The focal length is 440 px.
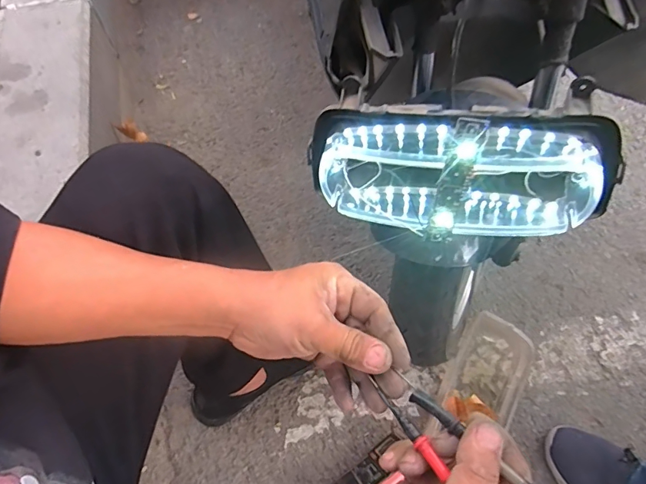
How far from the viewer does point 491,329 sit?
2.465ft

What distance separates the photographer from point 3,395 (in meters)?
0.33

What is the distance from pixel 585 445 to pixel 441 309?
373 millimetres

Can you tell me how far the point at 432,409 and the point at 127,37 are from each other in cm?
130.5

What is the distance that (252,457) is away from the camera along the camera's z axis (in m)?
0.74

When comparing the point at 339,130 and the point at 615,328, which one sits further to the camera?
the point at 615,328

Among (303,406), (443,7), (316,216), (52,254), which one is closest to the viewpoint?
(52,254)

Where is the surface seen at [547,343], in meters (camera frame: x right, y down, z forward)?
(0.410, 0.186, 0.805)

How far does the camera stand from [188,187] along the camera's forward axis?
0.40m

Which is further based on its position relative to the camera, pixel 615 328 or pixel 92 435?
pixel 615 328

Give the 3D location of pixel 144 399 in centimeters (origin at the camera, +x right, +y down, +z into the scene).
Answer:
(-18.2, 16.1, 45.1)

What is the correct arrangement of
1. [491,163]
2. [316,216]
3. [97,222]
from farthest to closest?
1. [316,216]
2. [491,163]
3. [97,222]

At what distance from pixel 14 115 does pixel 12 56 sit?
17.6 cm

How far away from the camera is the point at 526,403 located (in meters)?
0.76

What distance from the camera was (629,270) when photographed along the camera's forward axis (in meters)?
0.86

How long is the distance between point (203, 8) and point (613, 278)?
4.140 ft

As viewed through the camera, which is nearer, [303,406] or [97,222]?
[97,222]

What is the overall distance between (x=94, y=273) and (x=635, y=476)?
2.464ft

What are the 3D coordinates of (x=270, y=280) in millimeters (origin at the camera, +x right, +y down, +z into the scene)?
(-41, 30, 344)

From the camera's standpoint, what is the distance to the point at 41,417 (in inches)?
14.25

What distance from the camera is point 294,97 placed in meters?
1.10

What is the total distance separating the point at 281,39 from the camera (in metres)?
1.23

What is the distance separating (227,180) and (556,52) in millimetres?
719
